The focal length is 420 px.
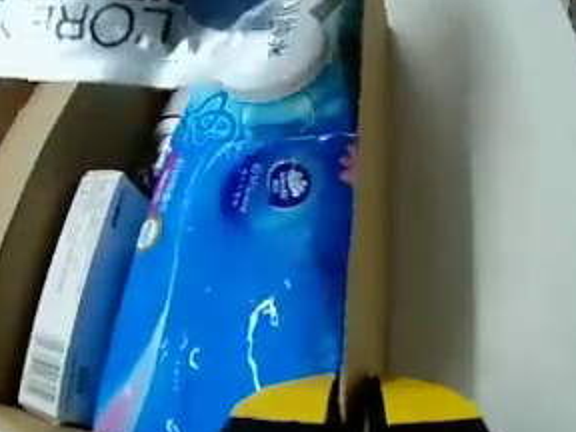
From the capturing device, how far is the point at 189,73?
86mm

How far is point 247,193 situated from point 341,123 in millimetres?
49

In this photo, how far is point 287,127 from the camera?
0.581 ft

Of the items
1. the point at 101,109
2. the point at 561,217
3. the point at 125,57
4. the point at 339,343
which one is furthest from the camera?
the point at 101,109

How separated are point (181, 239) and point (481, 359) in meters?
0.13

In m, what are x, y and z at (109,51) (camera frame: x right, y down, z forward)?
(-0.043, -0.037, 0.086)

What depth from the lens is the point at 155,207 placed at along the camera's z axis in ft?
0.58

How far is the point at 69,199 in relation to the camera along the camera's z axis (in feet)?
0.64

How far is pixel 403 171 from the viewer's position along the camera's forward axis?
0.22m

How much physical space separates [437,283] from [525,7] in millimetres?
233

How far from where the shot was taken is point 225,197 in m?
0.16

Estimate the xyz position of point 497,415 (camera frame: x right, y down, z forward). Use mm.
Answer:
(83, 85, 145)

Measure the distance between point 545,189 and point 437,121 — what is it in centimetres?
7.5

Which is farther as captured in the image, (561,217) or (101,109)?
(101,109)

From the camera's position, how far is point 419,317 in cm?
17.9

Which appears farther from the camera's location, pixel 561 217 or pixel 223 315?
pixel 561 217

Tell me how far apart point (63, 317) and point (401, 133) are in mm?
200

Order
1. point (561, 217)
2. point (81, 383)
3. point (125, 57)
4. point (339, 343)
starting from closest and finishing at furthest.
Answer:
point (125, 57)
point (339, 343)
point (81, 383)
point (561, 217)

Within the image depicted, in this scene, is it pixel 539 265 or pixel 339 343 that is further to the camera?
pixel 539 265

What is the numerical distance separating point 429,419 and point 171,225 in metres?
0.12

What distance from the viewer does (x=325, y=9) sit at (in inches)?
8.16

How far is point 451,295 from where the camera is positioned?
0.18 metres

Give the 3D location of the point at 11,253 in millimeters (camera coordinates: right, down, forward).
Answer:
(-127, 18, 160)
